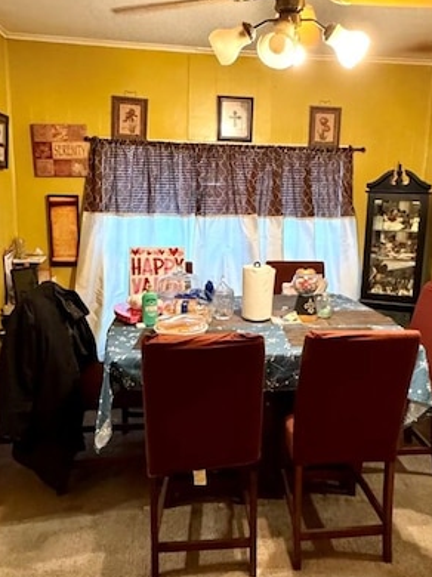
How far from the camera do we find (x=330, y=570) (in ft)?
6.61

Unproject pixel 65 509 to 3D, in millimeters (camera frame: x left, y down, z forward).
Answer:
(711, 1066, 2452)

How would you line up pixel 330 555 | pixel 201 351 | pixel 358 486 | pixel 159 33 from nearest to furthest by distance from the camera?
pixel 201 351 → pixel 330 555 → pixel 358 486 → pixel 159 33

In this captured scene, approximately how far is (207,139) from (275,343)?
1.93m

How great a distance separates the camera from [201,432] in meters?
1.89

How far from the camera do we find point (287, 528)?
228 cm

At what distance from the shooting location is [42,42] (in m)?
3.43

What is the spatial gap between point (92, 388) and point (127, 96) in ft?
6.63

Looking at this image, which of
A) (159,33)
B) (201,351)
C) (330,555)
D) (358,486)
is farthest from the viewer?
(159,33)

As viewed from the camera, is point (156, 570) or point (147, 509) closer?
point (156, 570)

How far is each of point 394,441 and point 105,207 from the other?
8.09 feet

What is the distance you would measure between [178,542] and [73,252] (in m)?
2.25

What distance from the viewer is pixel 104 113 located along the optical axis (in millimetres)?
3527

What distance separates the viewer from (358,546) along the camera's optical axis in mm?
2148

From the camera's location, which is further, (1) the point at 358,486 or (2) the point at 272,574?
(1) the point at 358,486

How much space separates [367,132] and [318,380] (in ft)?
8.09

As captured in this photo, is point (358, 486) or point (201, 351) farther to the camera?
point (358, 486)

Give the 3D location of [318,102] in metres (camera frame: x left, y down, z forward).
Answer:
(-0.76, -1.34, 3.61)

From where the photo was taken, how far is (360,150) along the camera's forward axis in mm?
3677

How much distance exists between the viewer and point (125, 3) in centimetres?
276

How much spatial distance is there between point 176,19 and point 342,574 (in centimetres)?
294

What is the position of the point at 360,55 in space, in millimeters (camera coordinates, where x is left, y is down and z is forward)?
(-545, -868, 1860)

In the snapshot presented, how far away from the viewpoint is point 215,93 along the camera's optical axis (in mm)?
3553
